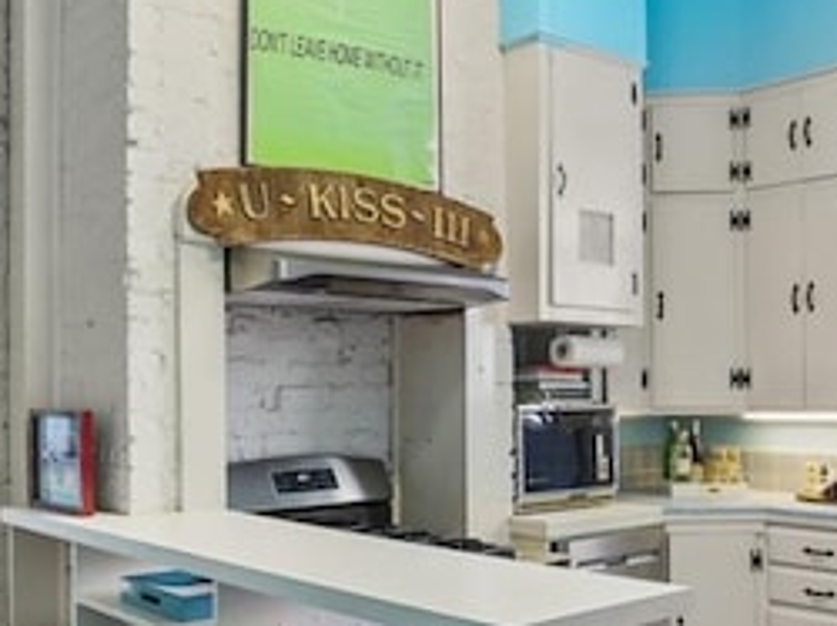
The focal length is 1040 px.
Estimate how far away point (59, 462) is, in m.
2.826
